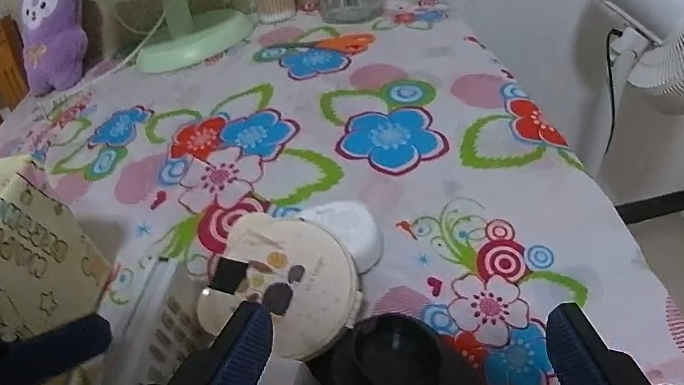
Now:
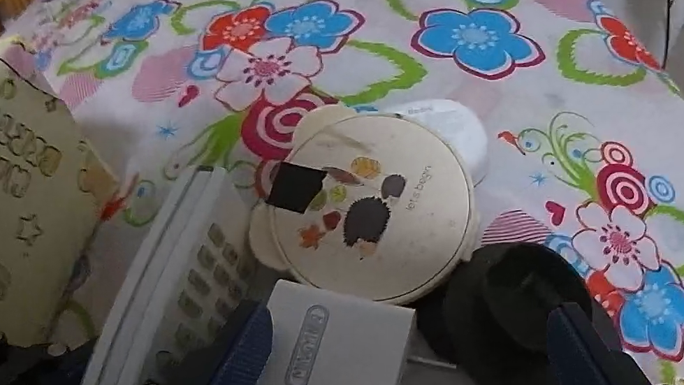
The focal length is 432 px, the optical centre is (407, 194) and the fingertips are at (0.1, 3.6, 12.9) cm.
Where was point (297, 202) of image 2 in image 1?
[229, 287]
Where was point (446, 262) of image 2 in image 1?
[333, 329]
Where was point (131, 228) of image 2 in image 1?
[115, 305]
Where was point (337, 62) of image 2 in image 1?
[274, 169]
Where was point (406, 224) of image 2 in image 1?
[304, 301]
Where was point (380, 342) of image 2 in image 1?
out of view
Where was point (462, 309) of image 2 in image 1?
[344, 364]
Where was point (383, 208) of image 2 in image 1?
[288, 290]
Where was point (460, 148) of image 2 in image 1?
[349, 242]
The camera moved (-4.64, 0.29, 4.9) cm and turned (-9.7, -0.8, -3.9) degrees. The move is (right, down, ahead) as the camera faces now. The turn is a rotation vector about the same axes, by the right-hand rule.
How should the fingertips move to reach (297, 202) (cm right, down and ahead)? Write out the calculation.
Same point in image 1: (229, 287)
Lens distortion: too large to triangulate
Estimated depth ~ 15.2 cm
Right of the camera = (x - centre x) * depth / focal length = (297 - 407) * 15.2 / 432 = -3.9 cm
Down from the camera = (y - centre y) * depth / focal length = (202 - 194) * 15.2 / 432 = 0.3 cm
From the fingertips = (right, down, depth) - fingertips = (-3.9, 0.3, 15.2) - (0.1, 3.6, 12.9) = (-4.0, -3.3, 2.3) cm
Between the fingers? no
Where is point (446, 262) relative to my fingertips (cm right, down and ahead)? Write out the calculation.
Same point in image 1: (333, 329)
Lens distortion: small
Corrected for the turn = (333, 329) rotated by (9.7, 0.8, 3.9) degrees = (336, 247)
Disparity in x = 336 - 446 = -110 px
Pixels from centre = 336 - 407 = -71 px
Depth = (focal length * move right - pixels from centre * move ahead) / disparity = (432 * (-4.64) - (-71) * 4.9) / (-110) = (-2004.48 - (-347.9)) / (-110) = -1656.58 / (-110) = 15.1 cm
Right of the camera = (x - centre x) * depth / focal length = (446 - 407) * 15.1 / 432 = 1.4 cm
Down from the camera = (y - centre y) * depth / focal length = (262 - 194) * 15.1 / 432 = 2.4 cm
From the fingertips = (right, down, depth) - fingertips = (1.4, 2.4, 15.1) - (0.1, 3.6, 12.9) = (1.3, -1.2, 2.2) cm
Between the fingers? no
